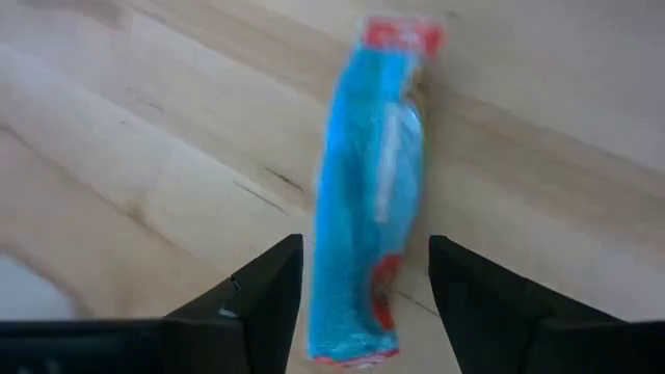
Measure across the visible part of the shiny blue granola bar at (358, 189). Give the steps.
Physical span ≈ 3.7 cm
Edges: (317, 184), (419, 197)
Apparent span = sqrt((419 - 317)^2 + (197 - 184)^2) = 103 px
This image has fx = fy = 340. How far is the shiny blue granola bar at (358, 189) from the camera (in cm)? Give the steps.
Distance from the camera = focal length * physical span / apparent span = 340 * 3.7 / 103 = 12.2 cm
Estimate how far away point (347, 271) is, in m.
0.116
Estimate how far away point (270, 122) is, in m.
0.153
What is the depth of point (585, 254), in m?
0.129
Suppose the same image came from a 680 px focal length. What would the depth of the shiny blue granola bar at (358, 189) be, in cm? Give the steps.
Distance from the camera = focal length * physical span / apparent span = 680 * 3.7 / 103 = 24.4 cm
